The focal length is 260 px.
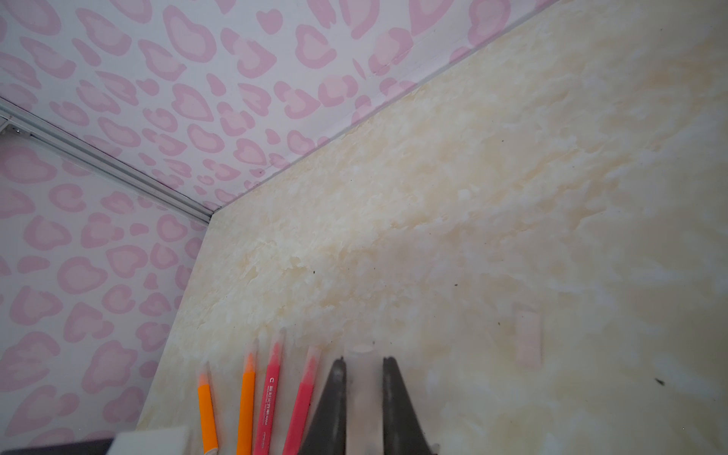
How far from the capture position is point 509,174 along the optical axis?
0.26 m

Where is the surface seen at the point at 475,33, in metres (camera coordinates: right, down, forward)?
(0.169, -0.272, 0.378)

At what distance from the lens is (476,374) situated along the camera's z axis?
0.20m

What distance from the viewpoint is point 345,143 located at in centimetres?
46.2

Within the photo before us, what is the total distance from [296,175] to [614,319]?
487 mm

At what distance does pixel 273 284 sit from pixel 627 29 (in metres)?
0.51

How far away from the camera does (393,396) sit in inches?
2.86

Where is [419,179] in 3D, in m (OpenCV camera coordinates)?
(0.073, -0.058, 0.324)

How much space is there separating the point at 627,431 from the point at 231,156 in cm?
68.5

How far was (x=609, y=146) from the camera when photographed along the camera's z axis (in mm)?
217

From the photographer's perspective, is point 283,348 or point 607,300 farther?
point 283,348

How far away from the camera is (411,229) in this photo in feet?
0.98

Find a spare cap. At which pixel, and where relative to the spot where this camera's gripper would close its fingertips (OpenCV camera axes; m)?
[528,338], offset (0.128, 0.028, 0.100)

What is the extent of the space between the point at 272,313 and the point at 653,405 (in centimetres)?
38.5

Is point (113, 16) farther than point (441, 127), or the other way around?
point (113, 16)

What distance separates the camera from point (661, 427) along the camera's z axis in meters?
0.14

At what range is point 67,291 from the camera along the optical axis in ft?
1.67

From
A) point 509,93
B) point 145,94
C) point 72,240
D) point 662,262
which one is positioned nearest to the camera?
point 662,262
